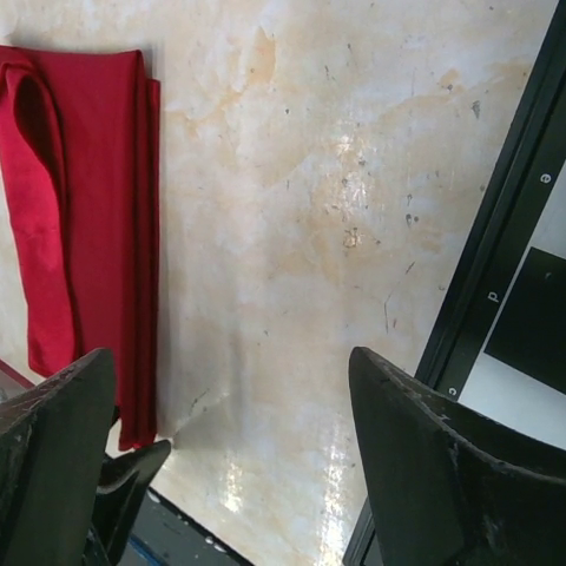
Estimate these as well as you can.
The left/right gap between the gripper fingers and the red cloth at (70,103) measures 4 in to the left.
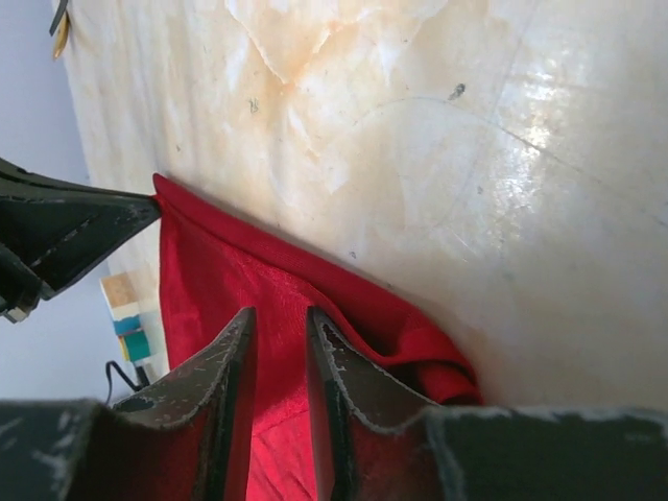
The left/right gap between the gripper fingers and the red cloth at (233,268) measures 1 in to the left.
